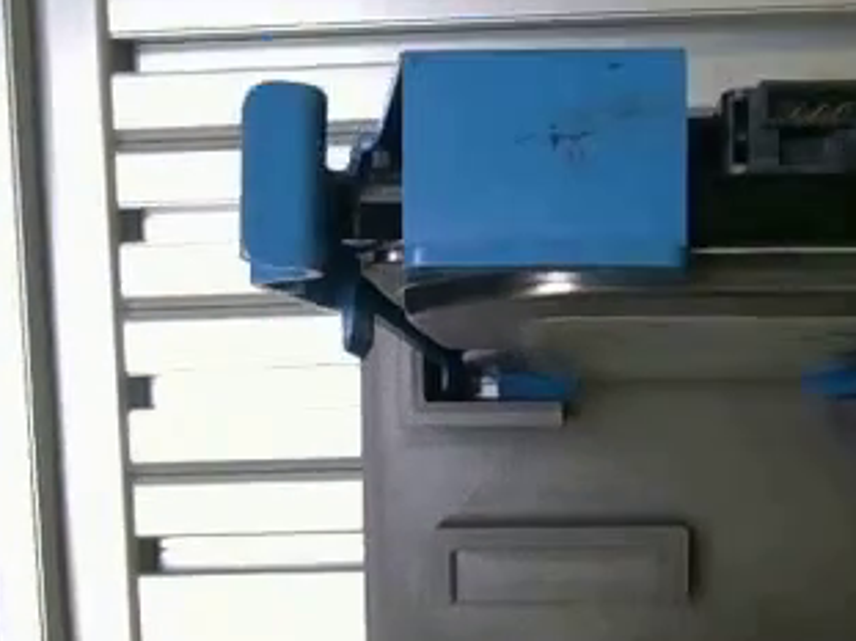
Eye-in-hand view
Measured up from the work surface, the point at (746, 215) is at 0.151 metres.
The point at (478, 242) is 0.158 metres above the work surface.
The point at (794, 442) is 0.000 metres above the work surface.
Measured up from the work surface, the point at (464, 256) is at 0.158 metres.
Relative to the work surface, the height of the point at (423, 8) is 0.000 metres.
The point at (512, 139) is 0.157 metres above the work surface.
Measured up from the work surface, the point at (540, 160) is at 0.158 metres.
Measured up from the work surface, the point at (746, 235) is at 0.151 metres.
